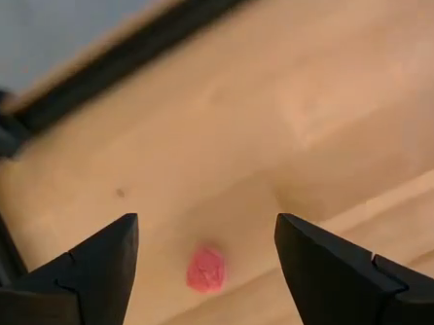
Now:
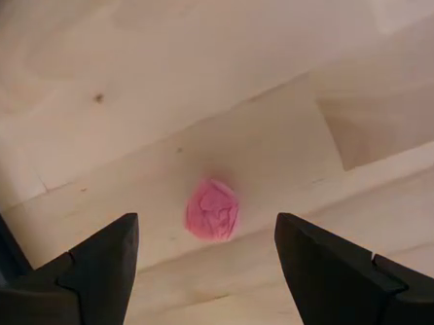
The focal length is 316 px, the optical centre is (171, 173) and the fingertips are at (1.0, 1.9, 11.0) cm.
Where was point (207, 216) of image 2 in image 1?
[203, 273]
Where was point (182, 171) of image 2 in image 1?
[182, 242]
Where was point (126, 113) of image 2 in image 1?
[141, 202]
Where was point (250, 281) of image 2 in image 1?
out of view
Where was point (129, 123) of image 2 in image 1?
[143, 209]
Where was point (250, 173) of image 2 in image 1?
[232, 240]
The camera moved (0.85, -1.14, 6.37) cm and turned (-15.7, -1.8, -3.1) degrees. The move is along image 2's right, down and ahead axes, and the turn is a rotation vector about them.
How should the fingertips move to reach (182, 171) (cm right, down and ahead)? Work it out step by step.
In image 1: (182, 242)
Lens distortion: small
With the camera's turn undone = (182, 242) rotated by (15.7, 1.8, 3.1) degrees = (190, 155)
Disparity in y = 155 - 171 = -16 px
Pixels from centre = 155 - 173 = -18 px
Depth = (focal length * move down - pixels from centre * move ahead) / disparity = (316 * (-1.14) - (-18) * 6.37) / (-16) = (-360.24 - (-114.66)) / (-16) = -245.58 / (-16) = 15.3 cm
Right of the camera = (x - centre x) * depth / focal length = (182 - 171) * 15.3 / 316 = 0.5 cm
Down from the camera = (y - centre y) * depth / focal length = (171 - 173) * 15.3 / 316 = -0.1 cm
From the fingertips = (right, down, depth) - fingertips = (0.5, -0.1, 15.3) - (1.0, 1.9, 11.0) = (-0.5, -2.0, 4.3) cm
Between the fingers? no
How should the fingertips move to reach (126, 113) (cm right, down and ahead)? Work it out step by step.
In image 1: (141, 202)
Lens distortion: small
With the camera's turn undone = (141, 202) rotated by (15.7, 1.8, 3.1) degrees = (152, 113)
Disparity in x = 152 - 126 = 26 px
Pixels from centre = 152 - 171 = -19 px
Depth = (focal length * move right - pixels from centre * move ahead) / disparity = (316 * 0.85 - (-19) * 6.37) / 26 = (268.6 - (-121.03)) / 26 = 389.63 / 26 = 15.0 cm
Right of the camera = (x - centre x) * depth / focal length = (126 - 171) * 15.0 / 316 = -2.1 cm
Down from the camera = (y - centre y) * depth / focal length = (113 - 173) * 15.0 / 316 = -2.8 cm
From the fingertips = (right, down, depth) - fingertips = (-2.1, -2.8, 15.0) - (1.0, 1.9, 11.0) = (-3.1, -4.7, 4.0) cm
Between the fingers? no
